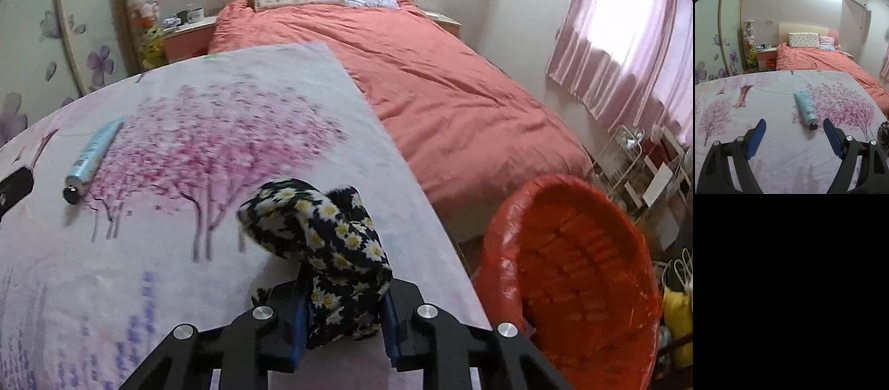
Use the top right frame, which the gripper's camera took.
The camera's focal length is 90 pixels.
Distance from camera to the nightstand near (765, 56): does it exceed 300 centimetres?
Nope.
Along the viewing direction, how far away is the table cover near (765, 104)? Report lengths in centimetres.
21.2 centimetres.
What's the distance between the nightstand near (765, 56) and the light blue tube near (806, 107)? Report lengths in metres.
1.786 metres.
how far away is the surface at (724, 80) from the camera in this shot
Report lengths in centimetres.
29.8 centimetres.
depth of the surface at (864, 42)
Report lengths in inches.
71.3 inches.
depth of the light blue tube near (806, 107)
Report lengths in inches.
7.3 inches.
